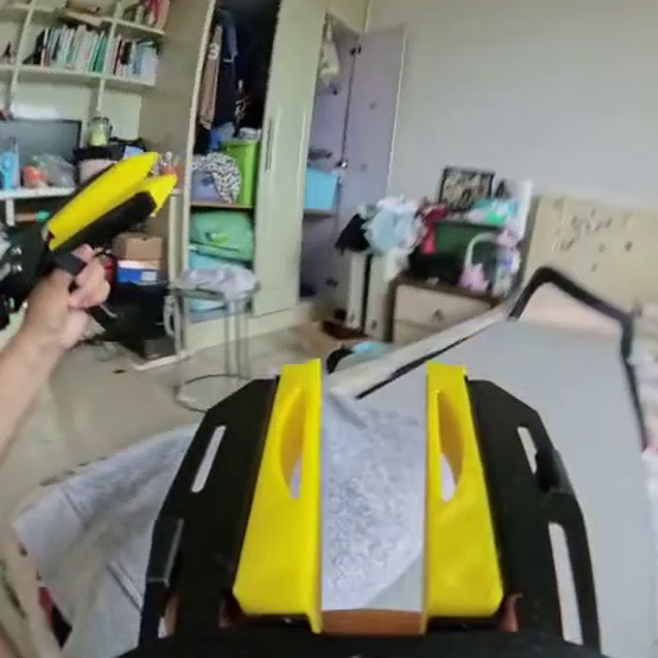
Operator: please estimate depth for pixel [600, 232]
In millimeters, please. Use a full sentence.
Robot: Seen from the camera, pixel [600, 232] lies at a depth of 1980 millimeters.
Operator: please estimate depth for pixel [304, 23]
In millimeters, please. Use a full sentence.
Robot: Seen from the camera, pixel [304, 23] lies at a depth of 2398 millimeters.
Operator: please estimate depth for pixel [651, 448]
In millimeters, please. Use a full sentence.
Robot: Seen from the camera, pixel [651, 448] lies at a depth of 536 millimeters.
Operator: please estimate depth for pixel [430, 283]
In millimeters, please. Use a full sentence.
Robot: Seen from the camera, pixel [430, 283] lies at a depth of 2169 millimeters.
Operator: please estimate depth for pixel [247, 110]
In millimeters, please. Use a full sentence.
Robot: Seen from the camera, pixel [247, 110] lies at a depth of 2489 millimeters.
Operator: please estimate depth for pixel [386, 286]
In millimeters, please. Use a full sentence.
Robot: Seen from the camera, pixel [386, 286] lies at a depth of 2394 millimeters.
